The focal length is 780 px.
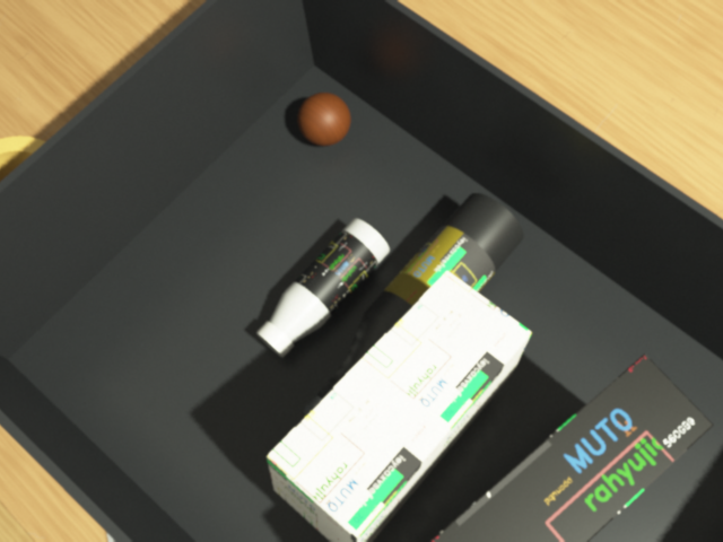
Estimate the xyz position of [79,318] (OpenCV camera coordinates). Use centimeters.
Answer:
(-24.4, 4.2, 68.9)

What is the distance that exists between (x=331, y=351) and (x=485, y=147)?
21.6cm

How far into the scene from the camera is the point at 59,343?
2.236 ft

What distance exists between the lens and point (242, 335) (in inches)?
26.55

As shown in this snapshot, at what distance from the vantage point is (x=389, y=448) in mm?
487

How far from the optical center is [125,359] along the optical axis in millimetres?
673

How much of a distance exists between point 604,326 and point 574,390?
0.063m

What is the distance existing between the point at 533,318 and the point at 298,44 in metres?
0.330

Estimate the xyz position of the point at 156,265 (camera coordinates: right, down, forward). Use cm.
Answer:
(-18.2, -0.5, 70.3)

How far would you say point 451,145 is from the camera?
693 mm

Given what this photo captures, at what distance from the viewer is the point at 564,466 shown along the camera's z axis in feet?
1.504

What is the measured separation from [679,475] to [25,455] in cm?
52.9

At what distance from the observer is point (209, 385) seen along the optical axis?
0.660 m

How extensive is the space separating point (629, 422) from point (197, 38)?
42.0cm

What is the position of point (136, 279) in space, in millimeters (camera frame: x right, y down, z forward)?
(-199, 7, 699)

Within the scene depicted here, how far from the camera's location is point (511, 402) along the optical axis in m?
0.640

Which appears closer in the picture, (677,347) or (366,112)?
(677,347)

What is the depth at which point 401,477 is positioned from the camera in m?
0.478

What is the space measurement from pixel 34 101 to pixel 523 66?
1.572 feet
